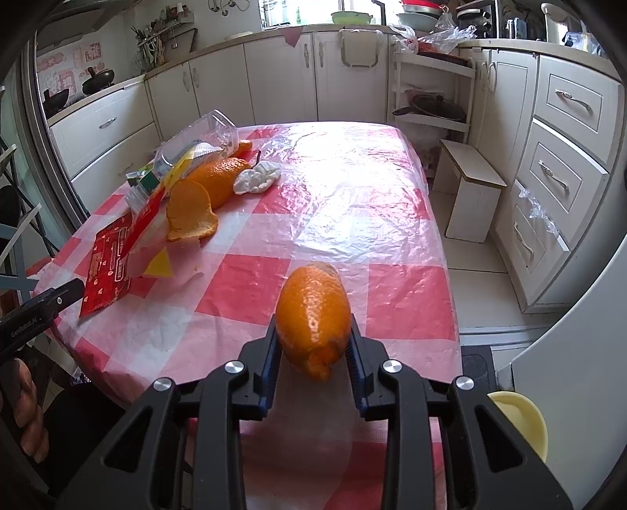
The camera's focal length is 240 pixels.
From this vantage point, how far off is pixel x=197, y=317, in centimetres? A rough figure will do. Answer: 14
So is pixel x=272, y=416 further from the camera than 20 centimeters, would you say? Yes or no? Answer: No.
I want to know how far pixel x=196, y=231 is from the camera. Give it in centimetres. A rough figure will do. Answer: 20
How far is pixel x=149, y=155 away from pixel x=497, y=332, in centimetres? A rough figure will do. Answer: 201
Quick check: how far is pixel x=197, y=317 from pixel x=398, y=89, in centimetres? A rough figure will do. Answer: 113
